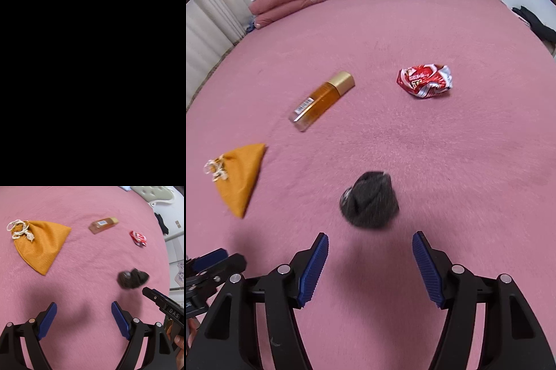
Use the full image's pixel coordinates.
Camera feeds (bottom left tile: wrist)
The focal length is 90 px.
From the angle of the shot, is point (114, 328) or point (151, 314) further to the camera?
point (151, 314)

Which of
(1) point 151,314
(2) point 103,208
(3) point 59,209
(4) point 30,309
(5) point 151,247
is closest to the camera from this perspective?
(4) point 30,309

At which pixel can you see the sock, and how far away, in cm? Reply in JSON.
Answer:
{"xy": [132, 280], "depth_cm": 19.5}

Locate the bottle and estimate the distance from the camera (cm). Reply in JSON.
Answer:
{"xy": [103, 225], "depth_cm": 19.7}

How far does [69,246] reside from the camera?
0.577 ft

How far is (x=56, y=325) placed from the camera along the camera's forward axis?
5.55 inches

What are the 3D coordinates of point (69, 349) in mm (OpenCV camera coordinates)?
(-46, 158, 139)

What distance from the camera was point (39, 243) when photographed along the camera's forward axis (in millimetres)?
127

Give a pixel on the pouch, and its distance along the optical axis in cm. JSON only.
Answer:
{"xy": [40, 244], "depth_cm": 12.8}

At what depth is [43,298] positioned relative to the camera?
14.0 cm

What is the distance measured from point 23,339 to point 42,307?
0.305 feet

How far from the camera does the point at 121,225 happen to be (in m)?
0.268

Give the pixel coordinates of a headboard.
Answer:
(153, 192)

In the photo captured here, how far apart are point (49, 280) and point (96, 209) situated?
0.911 feet

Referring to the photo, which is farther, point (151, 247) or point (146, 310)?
point (151, 247)

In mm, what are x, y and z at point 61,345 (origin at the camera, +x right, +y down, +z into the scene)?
(-61, 144, 135)

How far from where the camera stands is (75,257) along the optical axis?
0.584 ft

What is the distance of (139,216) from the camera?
38.7cm

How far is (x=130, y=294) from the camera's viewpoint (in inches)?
9.10

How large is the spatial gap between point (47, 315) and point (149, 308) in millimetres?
343

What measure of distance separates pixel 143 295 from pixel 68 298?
0.247 m
